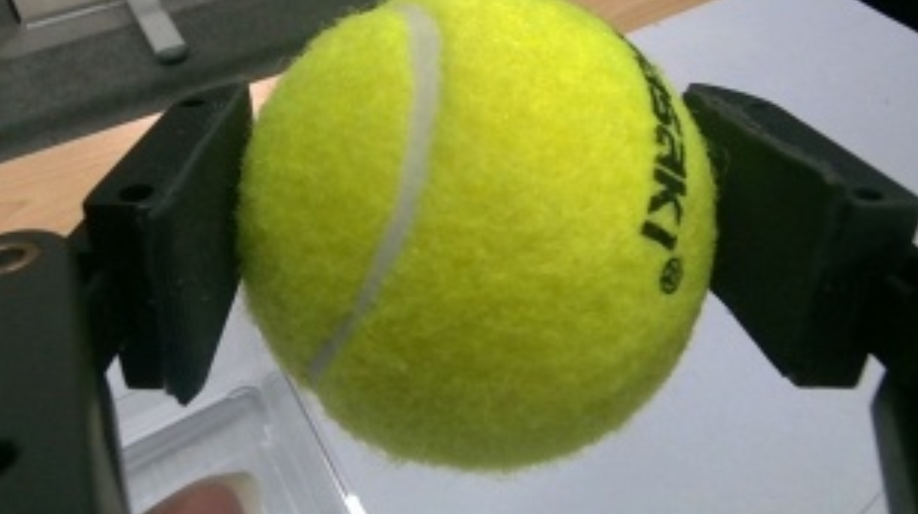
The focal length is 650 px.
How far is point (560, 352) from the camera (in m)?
0.061
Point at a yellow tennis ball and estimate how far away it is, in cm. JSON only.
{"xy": [473, 221], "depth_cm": 5.9}
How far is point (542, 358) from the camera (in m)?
0.061
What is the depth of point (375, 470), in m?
0.261
